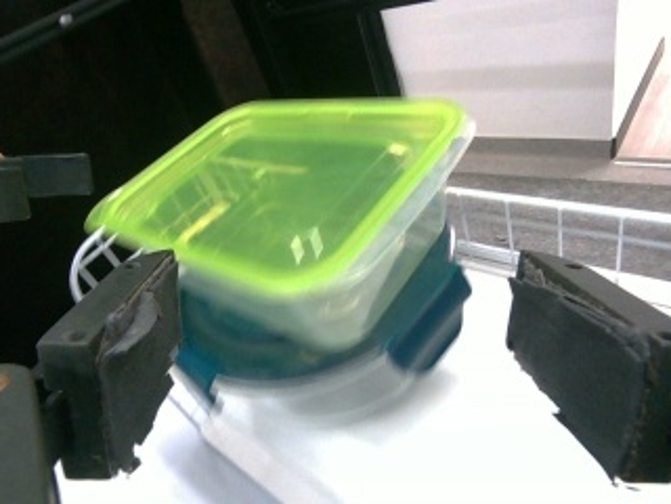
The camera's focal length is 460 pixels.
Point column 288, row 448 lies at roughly 42.9 cm from the camera.
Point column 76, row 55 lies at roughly 106.5 cm from the camera.
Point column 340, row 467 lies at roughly 40.1 cm from the camera.
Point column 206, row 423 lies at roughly 47.9 cm from the camera.
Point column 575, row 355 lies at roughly 8.3 cm from the camera.
